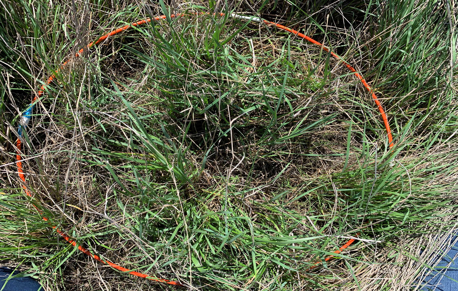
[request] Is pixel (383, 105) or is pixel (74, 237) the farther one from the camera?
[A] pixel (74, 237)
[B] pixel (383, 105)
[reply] B
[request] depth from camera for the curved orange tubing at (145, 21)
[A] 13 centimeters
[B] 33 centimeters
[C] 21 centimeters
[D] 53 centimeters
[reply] D
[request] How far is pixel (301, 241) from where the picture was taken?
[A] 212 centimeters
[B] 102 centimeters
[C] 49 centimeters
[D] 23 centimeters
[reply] C
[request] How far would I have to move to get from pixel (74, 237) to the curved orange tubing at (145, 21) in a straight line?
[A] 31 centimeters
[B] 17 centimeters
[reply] A
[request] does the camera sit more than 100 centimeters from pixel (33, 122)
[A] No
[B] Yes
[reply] A
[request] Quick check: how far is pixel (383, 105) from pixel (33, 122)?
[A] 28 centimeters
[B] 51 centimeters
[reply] B
